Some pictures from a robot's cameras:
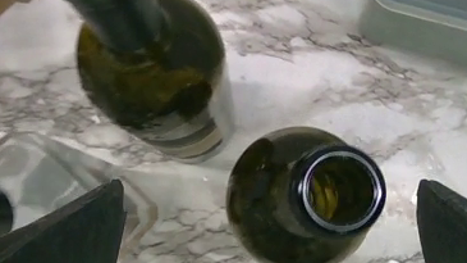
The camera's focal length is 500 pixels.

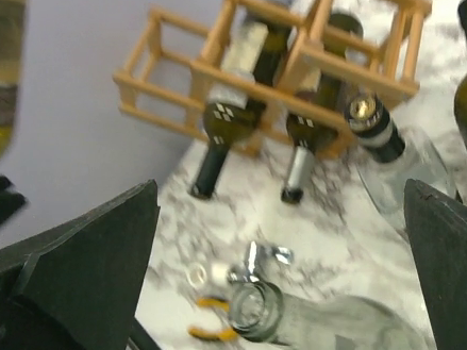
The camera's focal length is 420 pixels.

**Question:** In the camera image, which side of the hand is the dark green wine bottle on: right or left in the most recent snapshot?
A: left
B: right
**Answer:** B

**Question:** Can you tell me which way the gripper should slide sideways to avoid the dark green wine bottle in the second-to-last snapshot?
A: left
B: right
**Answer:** B

